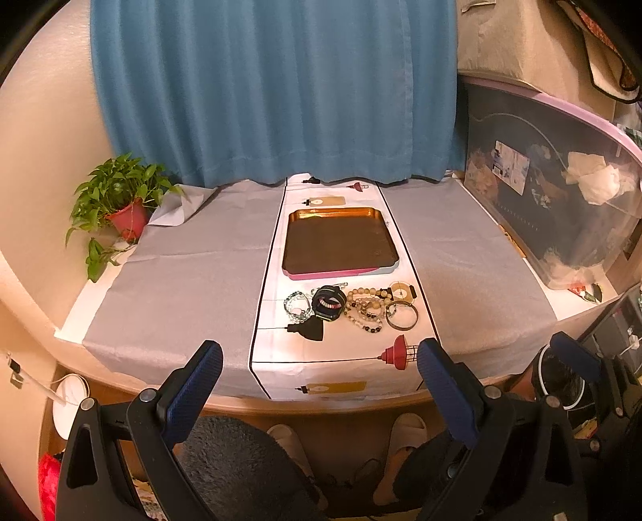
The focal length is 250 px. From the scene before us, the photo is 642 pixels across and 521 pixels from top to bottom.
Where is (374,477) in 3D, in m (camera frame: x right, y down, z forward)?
(0.182, 0.677, 0.592)

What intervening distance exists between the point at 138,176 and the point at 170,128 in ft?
0.687

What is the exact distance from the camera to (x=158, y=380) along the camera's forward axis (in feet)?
1.421

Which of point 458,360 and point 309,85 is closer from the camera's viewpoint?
point 458,360

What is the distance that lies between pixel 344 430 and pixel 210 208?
901mm

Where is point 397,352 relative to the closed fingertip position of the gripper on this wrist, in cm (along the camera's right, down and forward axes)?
(13.0, 9.8, 24.9)

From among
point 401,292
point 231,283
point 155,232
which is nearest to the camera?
point 401,292

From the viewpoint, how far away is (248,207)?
761 millimetres

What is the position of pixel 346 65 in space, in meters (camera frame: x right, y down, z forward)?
(0.080, -0.607, 0.534)

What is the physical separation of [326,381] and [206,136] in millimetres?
802

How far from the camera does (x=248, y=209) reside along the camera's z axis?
0.752 meters

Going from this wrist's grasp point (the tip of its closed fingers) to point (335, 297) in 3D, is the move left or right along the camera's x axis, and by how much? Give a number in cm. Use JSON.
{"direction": "right", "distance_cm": 2.8}

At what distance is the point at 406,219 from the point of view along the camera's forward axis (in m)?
0.653

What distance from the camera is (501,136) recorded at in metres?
0.486

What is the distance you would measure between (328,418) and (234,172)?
0.960 meters

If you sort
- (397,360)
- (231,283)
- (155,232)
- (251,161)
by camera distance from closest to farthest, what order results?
(397,360)
(231,283)
(155,232)
(251,161)

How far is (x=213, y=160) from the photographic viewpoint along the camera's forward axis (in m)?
0.753

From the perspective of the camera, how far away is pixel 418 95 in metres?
0.592

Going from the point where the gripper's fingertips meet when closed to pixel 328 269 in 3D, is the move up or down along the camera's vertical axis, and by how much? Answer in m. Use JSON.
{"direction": "up", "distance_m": 0.040}

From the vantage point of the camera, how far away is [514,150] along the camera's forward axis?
17.69 inches

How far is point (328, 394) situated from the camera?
45.3 cm

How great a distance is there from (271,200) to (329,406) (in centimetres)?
70.5

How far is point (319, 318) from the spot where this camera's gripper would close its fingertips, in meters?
0.315

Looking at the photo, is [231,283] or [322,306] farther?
[231,283]

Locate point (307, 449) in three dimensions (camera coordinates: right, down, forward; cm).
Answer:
(-4.0, 60.0, 68.2)

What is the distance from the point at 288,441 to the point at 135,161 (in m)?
1.007

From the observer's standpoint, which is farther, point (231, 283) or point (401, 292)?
point (231, 283)
